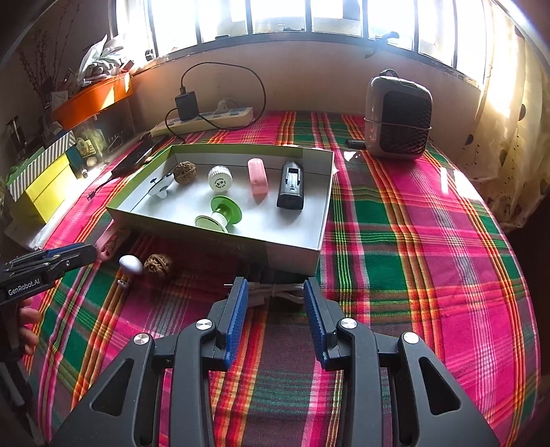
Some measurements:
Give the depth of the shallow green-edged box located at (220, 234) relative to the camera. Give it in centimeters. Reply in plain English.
From where the picture was taken, the shallow green-edged box located at (220, 234) is about 15 centimeters away.
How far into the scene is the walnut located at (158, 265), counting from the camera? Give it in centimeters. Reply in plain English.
The walnut located at (158, 265) is at a depth of 15 centimeters.
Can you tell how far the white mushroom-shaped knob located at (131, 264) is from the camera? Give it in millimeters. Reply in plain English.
From where the picture was taken, the white mushroom-shaped knob located at (131, 264) is about 155 millimeters away.
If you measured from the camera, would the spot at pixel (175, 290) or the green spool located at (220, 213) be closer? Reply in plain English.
Of the spot at pixel (175, 290) and the green spool located at (220, 213), the shallower in depth is the spot at pixel (175, 290).
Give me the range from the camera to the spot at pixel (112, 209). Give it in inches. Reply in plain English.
The spot at pixel (112, 209) sits 7 inches from the camera.
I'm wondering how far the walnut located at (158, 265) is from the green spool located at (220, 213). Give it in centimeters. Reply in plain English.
The distance from the green spool located at (220, 213) to the walnut located at (158, 265) is 7 centimeters.
